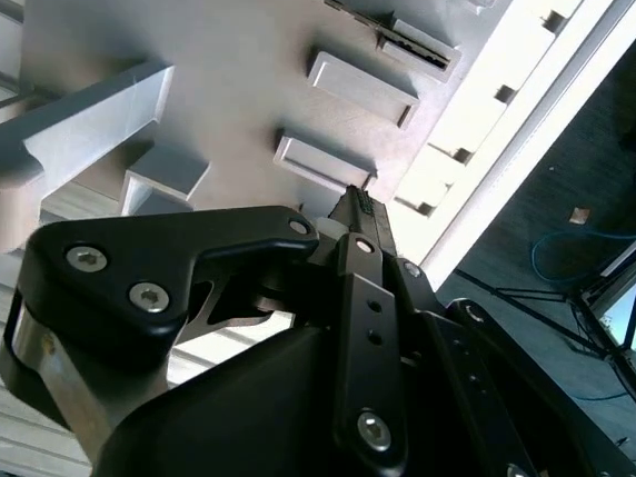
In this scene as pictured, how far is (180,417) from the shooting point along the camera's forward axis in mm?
62

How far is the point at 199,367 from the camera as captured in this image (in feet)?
1.186

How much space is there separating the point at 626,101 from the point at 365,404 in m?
1.246

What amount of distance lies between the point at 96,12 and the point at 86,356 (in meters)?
0.213

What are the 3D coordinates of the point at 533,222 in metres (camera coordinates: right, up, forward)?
(0.597, 0.043, 1.205)

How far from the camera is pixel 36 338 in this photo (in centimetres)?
7.9

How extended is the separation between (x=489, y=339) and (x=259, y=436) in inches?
2.76

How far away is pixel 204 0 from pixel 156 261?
0.181m

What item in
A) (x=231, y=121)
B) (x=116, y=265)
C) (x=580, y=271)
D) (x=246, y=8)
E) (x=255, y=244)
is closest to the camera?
(x=116, y=265)

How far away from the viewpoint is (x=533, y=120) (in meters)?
0.244

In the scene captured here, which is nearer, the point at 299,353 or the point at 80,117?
the point at 299,353

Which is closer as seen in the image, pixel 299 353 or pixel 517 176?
pixel 299 353

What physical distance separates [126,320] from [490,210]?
0.248 m

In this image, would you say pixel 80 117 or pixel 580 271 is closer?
pixel 80 117

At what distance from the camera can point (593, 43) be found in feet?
0.727

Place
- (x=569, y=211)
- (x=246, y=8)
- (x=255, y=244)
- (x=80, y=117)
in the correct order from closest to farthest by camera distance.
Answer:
(x=255, y=244)
(x=80, y=117)
(x=246, y=8)
(x=569, y=211)

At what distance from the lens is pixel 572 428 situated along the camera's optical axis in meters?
0.087

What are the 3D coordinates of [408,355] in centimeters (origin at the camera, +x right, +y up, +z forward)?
(2.1, -2.7, 10.1)

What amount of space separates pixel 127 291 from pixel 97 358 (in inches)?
0.49

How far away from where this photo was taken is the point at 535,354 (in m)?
1.438

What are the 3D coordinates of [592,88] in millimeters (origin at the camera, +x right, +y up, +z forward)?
(147, 81, 233)

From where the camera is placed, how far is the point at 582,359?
1.439m

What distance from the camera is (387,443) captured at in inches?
2.57
